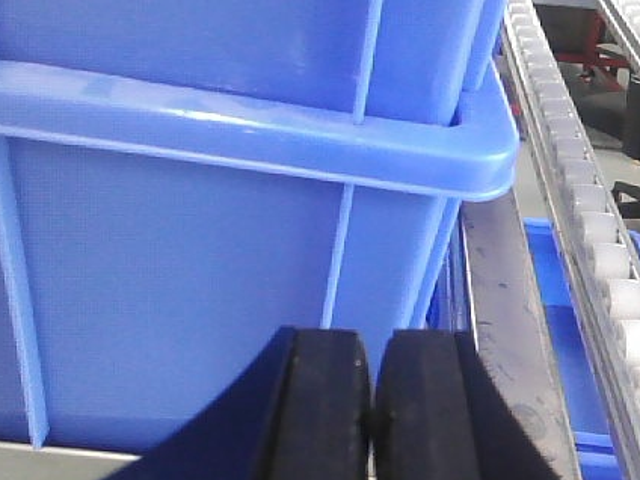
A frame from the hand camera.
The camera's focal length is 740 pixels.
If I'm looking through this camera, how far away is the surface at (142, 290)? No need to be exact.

27 cm

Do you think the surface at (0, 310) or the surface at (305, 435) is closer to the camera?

the surface at (305, 435)

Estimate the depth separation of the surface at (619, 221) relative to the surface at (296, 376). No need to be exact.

41 cm

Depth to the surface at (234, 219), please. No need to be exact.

25 cm

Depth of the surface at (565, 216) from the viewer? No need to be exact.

53 cm

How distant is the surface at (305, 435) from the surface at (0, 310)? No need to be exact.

21 cm

